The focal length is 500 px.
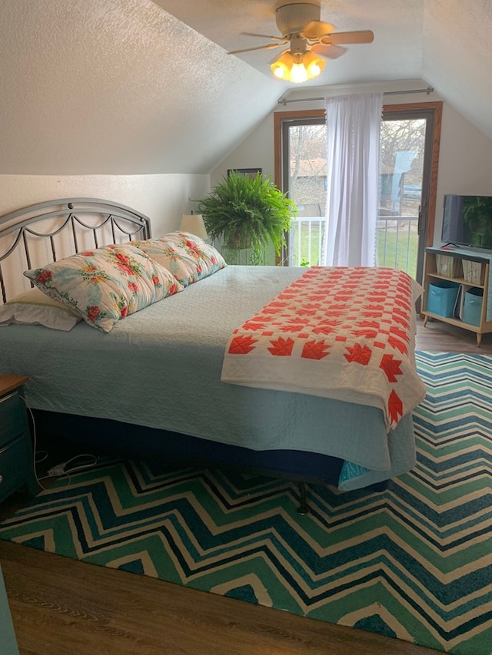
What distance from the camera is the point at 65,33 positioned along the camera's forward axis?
86.7 inches

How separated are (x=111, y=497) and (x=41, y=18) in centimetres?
207

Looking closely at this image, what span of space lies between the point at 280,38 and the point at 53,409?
221 cm

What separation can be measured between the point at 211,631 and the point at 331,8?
9.62 ft

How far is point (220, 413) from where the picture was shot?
6.83 feet

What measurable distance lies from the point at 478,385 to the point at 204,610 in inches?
97.2

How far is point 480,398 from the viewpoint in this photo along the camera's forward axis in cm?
319

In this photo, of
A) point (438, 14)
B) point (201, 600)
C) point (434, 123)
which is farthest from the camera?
point (434, 123)

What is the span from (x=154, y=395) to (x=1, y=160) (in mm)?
1484

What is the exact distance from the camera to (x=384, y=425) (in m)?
1.82

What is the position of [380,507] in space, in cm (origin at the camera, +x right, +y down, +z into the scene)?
(60, 80, 220)

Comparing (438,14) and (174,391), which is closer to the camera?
(174,391)

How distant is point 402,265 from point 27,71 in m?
4.05

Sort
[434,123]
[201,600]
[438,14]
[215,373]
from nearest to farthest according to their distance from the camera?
[201,600] < [215,373] < [438,14] < [434,123]

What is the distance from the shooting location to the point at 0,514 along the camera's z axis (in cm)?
220

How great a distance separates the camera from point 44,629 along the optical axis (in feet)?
5.37

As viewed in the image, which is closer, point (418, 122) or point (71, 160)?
point (71, 160)

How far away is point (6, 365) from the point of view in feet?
7.80

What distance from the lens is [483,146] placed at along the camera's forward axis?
4512mm

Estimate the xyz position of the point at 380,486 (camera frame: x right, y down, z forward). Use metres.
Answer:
(0.55, 0.65, 2.04)

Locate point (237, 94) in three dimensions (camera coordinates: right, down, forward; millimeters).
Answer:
(-72, -1908, 4066)

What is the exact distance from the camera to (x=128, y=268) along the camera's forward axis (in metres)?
2.73
